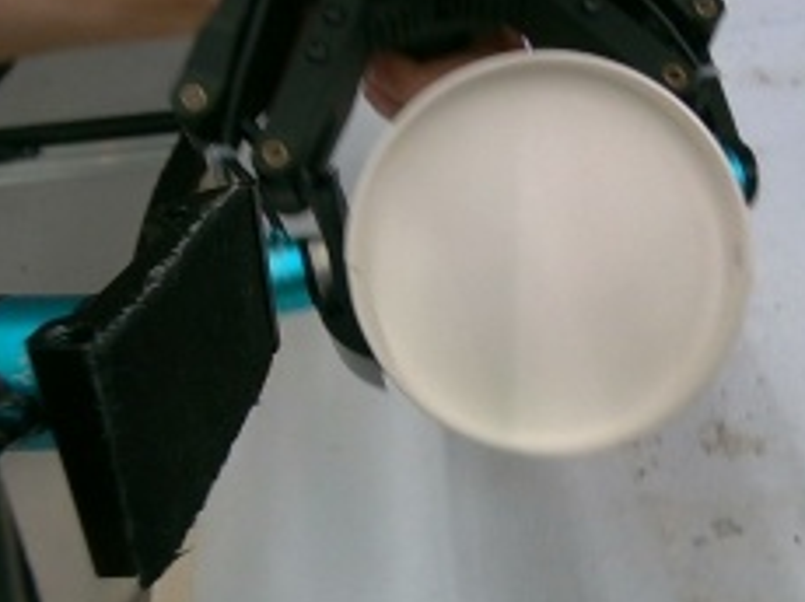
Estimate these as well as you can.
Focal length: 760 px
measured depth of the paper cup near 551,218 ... 10.4 centimeters
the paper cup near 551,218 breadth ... 5.5 centimeters
